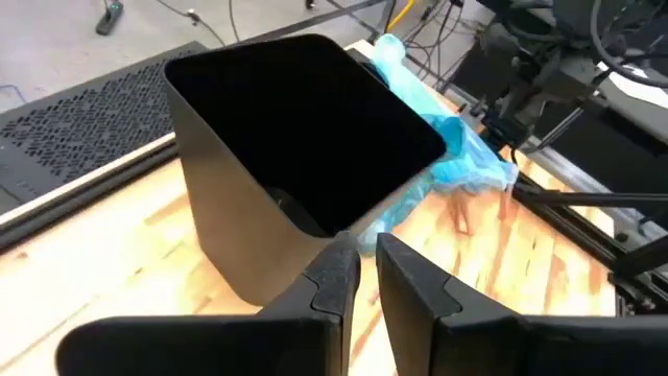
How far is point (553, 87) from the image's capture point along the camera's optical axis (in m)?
0.454

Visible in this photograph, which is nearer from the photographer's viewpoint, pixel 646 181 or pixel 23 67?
pixel 23 67

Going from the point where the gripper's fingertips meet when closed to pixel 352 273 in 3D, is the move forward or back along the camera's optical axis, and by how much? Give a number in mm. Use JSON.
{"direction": "back", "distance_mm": 29}

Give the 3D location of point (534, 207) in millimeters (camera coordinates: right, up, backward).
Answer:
(419, -34, -710)

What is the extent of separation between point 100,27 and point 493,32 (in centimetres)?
188.7

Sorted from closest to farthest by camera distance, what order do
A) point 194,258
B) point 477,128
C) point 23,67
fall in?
point 194,258, point 477,128, point 23,67

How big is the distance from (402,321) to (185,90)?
0.272 meters

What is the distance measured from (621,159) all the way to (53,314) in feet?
9.527

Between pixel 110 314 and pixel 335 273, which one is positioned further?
pixel 110 314

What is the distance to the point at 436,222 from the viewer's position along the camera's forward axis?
0.591 meters

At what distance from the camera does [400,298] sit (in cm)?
7.9

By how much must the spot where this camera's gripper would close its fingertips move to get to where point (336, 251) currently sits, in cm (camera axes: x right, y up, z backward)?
(-1.0, 0.3, 2.0)

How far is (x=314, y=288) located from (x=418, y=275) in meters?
0.023

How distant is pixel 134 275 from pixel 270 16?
7.478ft

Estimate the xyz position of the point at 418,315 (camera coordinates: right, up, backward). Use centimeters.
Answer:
(1.6, -2.5, -6.8)

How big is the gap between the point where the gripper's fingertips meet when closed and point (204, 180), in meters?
0.222

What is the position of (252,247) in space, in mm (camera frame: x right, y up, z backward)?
(-72, -48, -290)

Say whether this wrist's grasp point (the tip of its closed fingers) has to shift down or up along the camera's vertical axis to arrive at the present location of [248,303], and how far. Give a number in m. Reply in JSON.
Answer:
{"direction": "down", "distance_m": 0.113}

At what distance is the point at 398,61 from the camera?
0.780m

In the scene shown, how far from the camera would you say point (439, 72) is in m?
2.484

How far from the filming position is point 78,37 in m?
1.564

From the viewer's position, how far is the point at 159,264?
0.390 metres

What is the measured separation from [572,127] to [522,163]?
76.91 inches

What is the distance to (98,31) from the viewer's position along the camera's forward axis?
1.623 metres

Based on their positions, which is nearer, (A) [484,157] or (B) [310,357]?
(B) [310,357]

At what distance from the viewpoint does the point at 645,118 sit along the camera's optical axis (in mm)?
894

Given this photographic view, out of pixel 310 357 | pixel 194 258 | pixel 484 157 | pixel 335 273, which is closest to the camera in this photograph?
pixel 310 357
